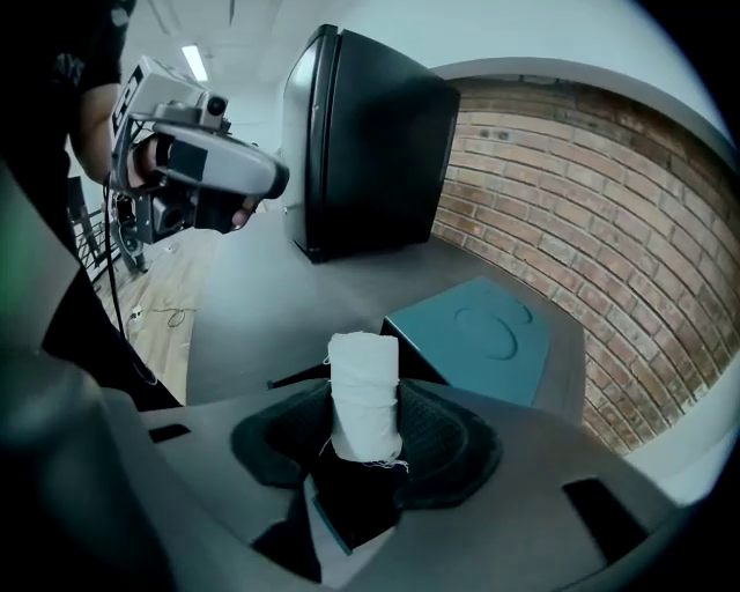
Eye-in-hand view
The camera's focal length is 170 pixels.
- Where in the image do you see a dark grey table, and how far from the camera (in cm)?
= column 267, row 312, 25cm
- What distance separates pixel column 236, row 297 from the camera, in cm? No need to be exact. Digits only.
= 27
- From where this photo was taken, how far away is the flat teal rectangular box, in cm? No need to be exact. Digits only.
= 16
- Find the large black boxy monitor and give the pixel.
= column 370, row 139
